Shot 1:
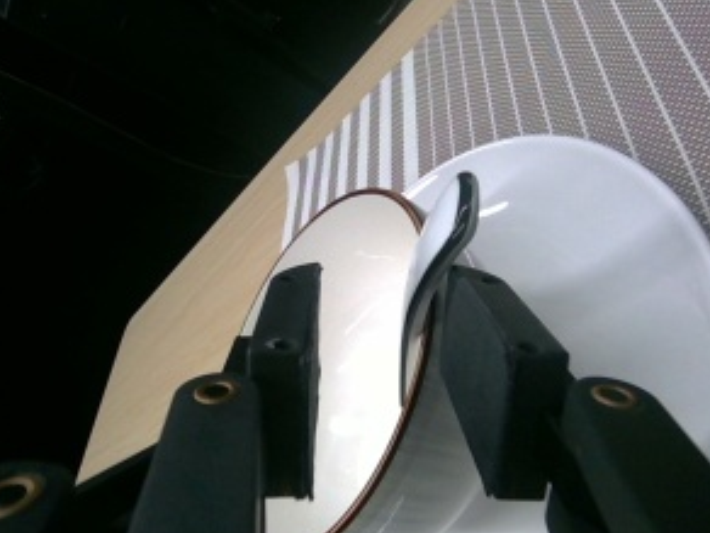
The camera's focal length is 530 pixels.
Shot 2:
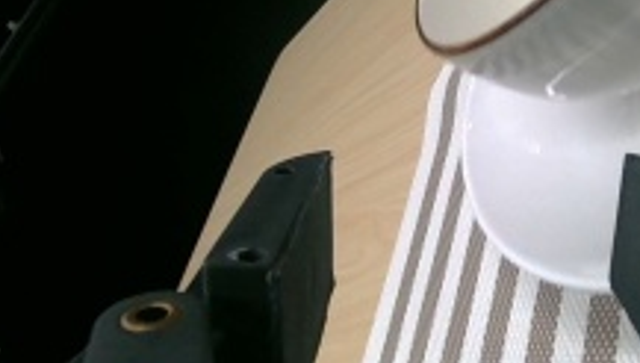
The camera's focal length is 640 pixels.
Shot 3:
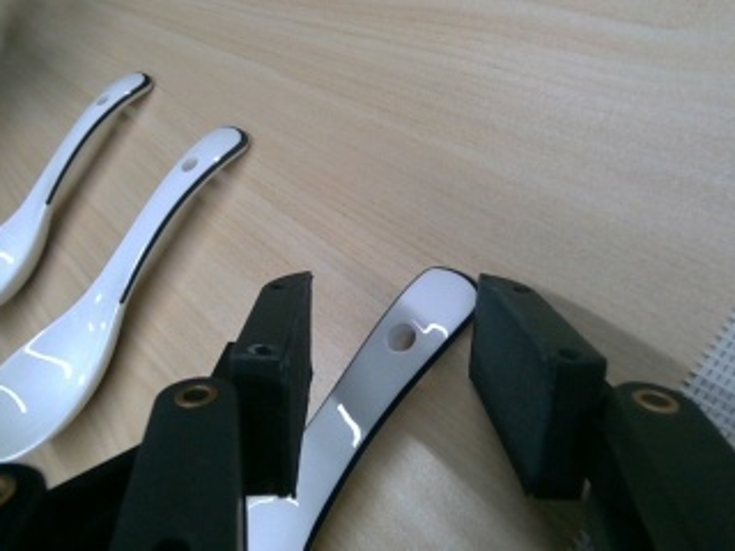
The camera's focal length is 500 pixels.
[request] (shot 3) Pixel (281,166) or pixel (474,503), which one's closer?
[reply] pixel (474,503)
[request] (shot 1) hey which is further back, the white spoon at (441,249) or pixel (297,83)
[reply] pixel (297,83)
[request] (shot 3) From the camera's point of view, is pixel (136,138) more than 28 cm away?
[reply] No.
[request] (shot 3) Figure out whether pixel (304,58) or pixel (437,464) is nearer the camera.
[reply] pixel (437,464)
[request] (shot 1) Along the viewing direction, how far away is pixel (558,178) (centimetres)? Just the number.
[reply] 18.6
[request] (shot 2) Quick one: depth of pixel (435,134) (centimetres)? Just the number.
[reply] 31.1
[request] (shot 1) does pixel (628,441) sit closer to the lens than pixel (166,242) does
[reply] Yes.
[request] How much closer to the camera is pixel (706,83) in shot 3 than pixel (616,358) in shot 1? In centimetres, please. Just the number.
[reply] 4.7
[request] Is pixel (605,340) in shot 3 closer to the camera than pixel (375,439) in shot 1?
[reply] Yes.
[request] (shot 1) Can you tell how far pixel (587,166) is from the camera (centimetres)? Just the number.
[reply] 17.5
